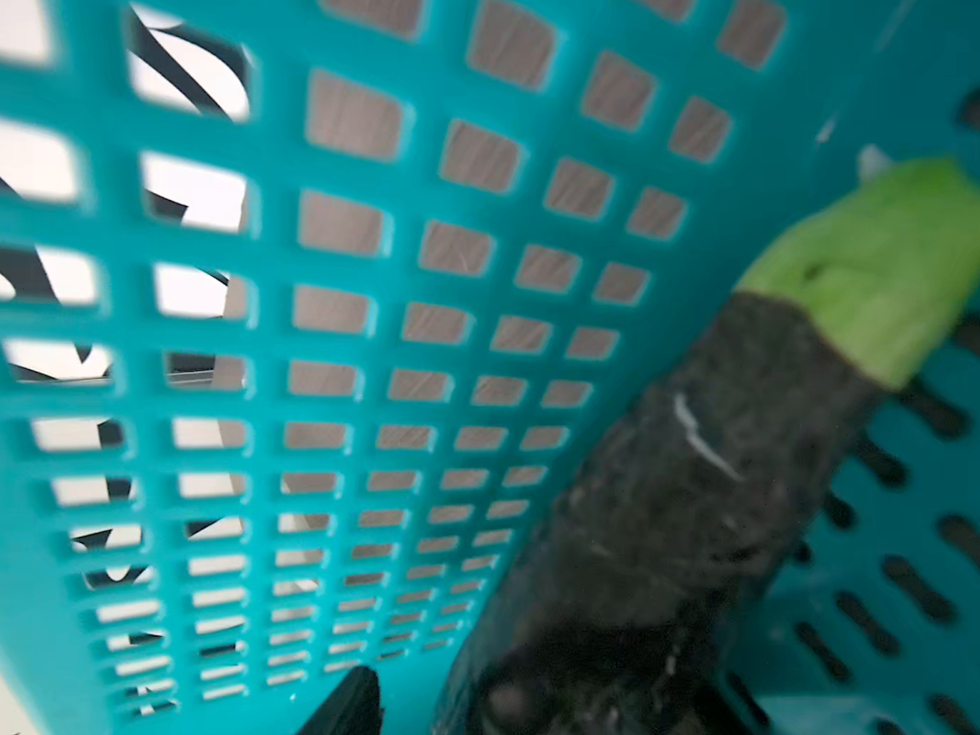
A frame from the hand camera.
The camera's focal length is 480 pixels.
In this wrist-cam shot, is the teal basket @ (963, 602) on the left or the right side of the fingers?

Right.

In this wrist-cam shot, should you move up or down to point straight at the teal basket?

Up.

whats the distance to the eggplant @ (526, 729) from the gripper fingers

2.8 centimeters.

